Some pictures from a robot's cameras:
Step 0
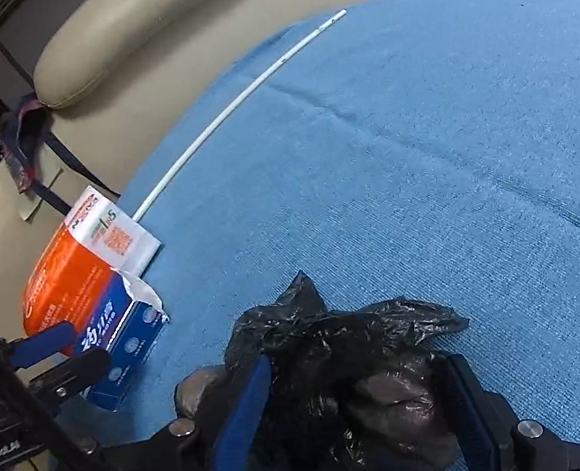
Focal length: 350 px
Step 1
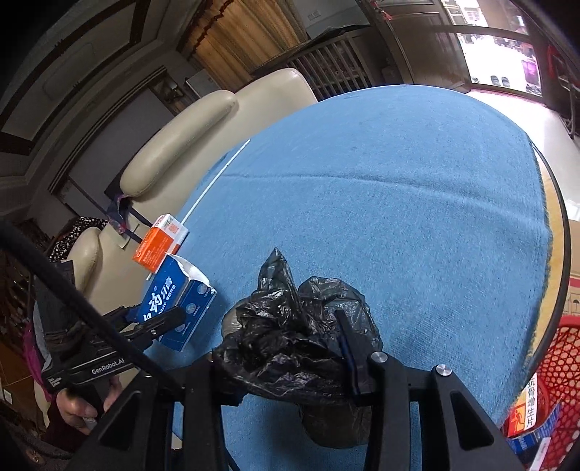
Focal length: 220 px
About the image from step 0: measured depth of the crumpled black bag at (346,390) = 11 cm.
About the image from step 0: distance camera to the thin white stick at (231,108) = 39 cm.
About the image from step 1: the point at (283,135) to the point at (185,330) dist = 54 cm.
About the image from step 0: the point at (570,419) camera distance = 8 cm.
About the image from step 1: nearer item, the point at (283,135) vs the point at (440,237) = The point at (440,237).
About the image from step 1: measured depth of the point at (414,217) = 19 cm.
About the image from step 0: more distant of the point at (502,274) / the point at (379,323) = The point at (502,274).
